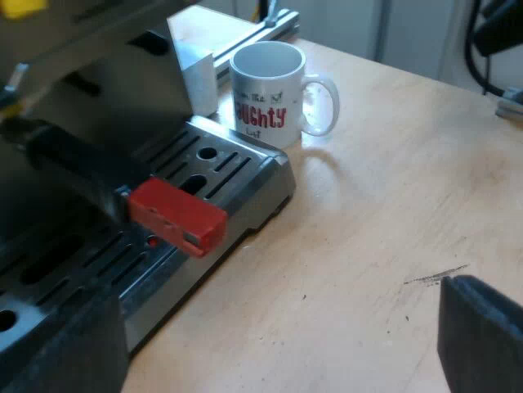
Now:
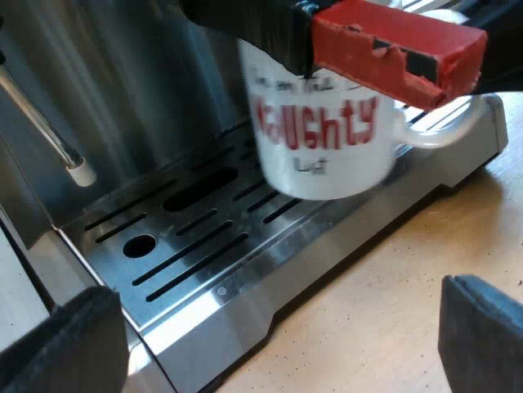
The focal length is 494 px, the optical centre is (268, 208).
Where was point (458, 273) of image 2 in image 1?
[262, 296]
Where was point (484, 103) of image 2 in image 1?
[276, 161]
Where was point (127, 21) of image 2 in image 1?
out of view
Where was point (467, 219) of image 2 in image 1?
[270, 250]
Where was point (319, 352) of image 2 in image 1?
[166, 376]
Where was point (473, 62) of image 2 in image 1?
[220, 231]
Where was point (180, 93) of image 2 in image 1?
[24, 180]
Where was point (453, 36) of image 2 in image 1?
[208, 217]
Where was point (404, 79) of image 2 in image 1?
[183, 242]
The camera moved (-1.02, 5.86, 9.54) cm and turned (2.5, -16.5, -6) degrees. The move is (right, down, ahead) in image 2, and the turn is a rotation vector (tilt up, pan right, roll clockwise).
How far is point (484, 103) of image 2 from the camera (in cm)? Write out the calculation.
In image 1: (276, 161)
Lens distortion: small
With the camera's turn undone = (276, 161) rotated by (-2.5, 16.5, 6) degrees = (427, 190)
Shift in y = 190 - 103 = 87 px
Pixels from centre = 190 - 208 = -18 px
Depth = (focal length · move down - pixels from centre · move ahead) / shift = (494 · 5.86 - (-18) · 9.54) / 87 = (2894.84 - (-171.72)) / 87 = 3066.56 / 87 = 35.2 cm
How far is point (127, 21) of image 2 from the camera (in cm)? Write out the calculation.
In image 1: out of view, so can't triangulate
Depth by eye ≈ 28.3 cm
